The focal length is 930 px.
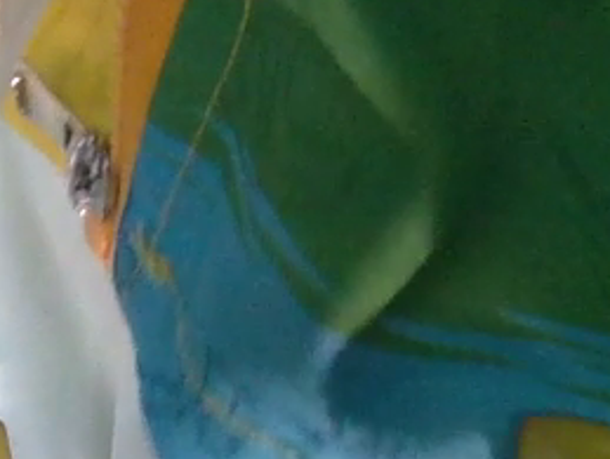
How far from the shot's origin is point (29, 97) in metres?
0.126

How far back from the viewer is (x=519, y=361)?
9.7cm

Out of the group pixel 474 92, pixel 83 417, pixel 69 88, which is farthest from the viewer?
pixel 83 417

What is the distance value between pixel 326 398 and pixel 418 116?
0.031m

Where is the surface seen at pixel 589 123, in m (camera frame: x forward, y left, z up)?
(0.097, -0.029, 0.011)

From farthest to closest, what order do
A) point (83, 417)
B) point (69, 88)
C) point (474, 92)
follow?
point (83, 417) > point (69, 88) > point (474, 92)

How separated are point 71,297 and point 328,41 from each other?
69 mm

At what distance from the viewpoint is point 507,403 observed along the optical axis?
97 mm

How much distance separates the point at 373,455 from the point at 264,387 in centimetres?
1.3

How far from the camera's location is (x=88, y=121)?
0.396 ft

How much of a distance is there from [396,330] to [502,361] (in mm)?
11

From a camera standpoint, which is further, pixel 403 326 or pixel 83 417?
pixel 83 417

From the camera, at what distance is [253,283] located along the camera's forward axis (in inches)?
3.91

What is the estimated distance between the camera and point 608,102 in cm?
9.7

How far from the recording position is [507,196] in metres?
0.096

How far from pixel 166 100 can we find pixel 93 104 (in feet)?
0.079

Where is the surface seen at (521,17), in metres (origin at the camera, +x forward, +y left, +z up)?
(0.092, -0.022, 0.021)

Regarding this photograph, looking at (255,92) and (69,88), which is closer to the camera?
(255,92)

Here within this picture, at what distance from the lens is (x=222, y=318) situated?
0.101 metres

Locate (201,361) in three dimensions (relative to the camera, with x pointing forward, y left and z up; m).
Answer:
(0.103, 0.011, -0.014)

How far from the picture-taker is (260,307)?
3.91 inches

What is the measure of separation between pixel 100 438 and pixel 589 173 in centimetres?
8.9

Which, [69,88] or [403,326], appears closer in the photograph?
[403,326]
